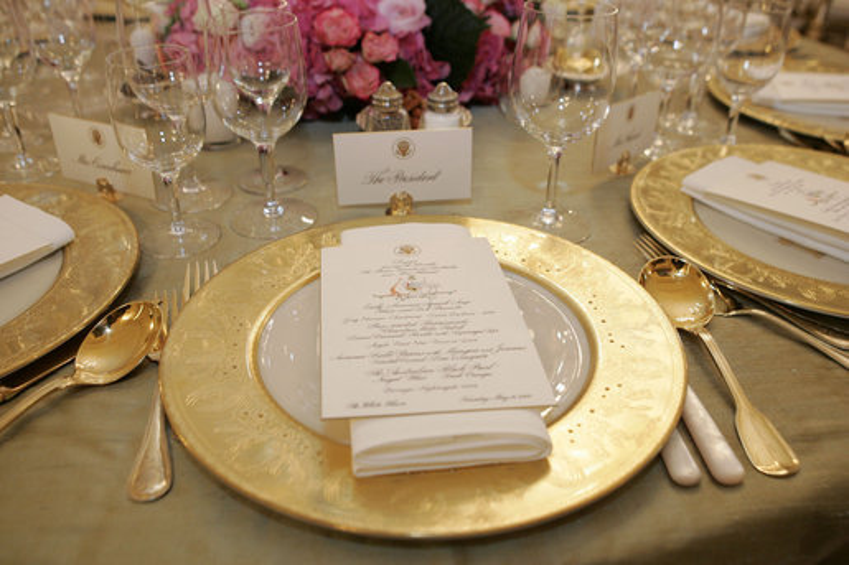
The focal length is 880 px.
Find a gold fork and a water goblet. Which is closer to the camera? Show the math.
Gold fork: at (155, 432), depth ≈ 53.4 cm
Water goblet: at (262, 107), depth ≈ 75.9 cm
Comparison: 53.4 < 75.9
Closer: gold fork
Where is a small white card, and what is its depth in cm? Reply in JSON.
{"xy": [422, 331], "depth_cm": 54.9}
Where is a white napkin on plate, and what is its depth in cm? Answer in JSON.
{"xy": [447, 425], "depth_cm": 48.1}
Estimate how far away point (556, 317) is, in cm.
60.6
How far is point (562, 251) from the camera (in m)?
0.667
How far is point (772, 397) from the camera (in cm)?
58.0
